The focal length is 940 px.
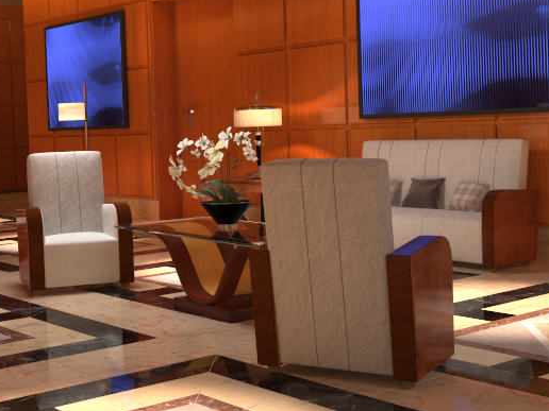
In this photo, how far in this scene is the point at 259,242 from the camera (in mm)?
5022

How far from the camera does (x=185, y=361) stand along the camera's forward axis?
450cm

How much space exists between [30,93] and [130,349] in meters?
9.42

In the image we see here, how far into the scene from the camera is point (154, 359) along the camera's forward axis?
455 centimetres

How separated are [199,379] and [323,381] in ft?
1.78

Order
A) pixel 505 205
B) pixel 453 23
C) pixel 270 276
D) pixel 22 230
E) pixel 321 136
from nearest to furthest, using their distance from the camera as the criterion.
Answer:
pixel 270 276
pixel 22 230
pixel 505 205
pixel 453 23
pixel 321 136

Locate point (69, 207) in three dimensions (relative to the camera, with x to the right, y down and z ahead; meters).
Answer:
(-1.49, 0.02, 6.76)

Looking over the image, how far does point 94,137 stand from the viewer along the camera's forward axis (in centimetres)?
1219

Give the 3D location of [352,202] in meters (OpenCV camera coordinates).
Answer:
(0.32, -0.01, 3.91)

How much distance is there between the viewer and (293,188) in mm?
4019

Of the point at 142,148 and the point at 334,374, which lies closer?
the point at 334,374

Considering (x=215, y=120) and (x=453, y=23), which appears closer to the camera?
(x=453, y=23)

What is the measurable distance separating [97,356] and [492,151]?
390cm

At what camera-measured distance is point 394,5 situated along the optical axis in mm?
8242

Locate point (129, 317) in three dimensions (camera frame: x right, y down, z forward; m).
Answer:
(-0.86, 0.66, 5.57)

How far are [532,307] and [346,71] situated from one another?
12.2ft

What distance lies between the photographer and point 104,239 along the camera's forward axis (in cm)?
649

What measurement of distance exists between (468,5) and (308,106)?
2.04 m

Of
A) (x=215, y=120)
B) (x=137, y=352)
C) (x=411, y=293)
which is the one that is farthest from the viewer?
(x=215, y=120)

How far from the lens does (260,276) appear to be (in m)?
4.18

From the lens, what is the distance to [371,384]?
4.08m

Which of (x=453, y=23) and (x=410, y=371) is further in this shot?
(x=453, y=23)

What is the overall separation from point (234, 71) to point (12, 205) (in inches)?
212
